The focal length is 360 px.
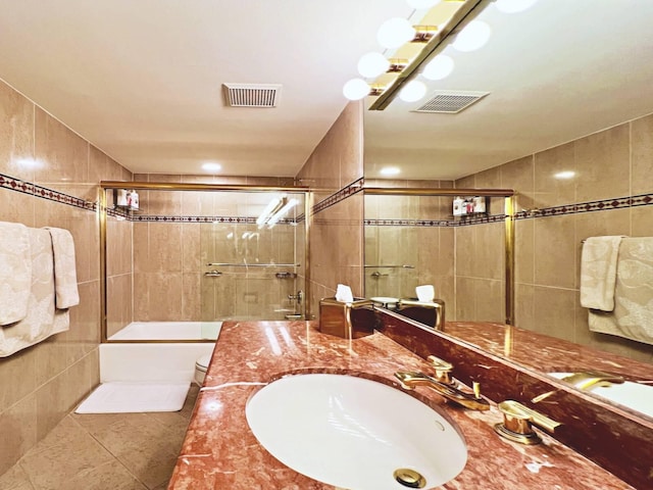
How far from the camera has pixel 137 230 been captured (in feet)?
13.0

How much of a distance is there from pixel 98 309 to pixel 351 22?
291 cm

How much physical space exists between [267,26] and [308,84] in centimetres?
49

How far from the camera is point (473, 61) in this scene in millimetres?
1077

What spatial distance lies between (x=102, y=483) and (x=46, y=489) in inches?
9.9

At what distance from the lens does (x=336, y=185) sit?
7.75 feet

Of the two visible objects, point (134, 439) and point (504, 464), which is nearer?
point (504, 464)

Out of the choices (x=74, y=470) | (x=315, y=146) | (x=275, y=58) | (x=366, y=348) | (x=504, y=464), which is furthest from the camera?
(x=315, y=146)

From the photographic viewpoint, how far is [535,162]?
84 cm

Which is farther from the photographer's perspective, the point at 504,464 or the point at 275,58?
the point at 275,58

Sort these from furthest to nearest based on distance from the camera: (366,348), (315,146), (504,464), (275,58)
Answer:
(315,146)
(275,58)
(366,348)
(504,464)

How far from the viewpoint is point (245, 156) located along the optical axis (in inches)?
130

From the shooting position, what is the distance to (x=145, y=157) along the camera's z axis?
3.35 metres

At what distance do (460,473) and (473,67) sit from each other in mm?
1032

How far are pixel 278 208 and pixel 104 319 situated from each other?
175cm

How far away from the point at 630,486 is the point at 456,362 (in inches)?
20.2

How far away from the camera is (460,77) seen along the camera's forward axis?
1.09m

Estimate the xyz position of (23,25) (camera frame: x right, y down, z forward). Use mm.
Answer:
(-1134, -824, 1368)

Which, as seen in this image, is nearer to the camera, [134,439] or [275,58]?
[275,58]

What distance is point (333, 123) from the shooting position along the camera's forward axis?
2.40m

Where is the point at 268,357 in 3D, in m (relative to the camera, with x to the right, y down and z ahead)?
(-0.19, 0.37, 1.21)

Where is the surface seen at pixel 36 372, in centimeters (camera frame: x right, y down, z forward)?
(-170, 75, 214)

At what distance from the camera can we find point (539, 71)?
2.74ft
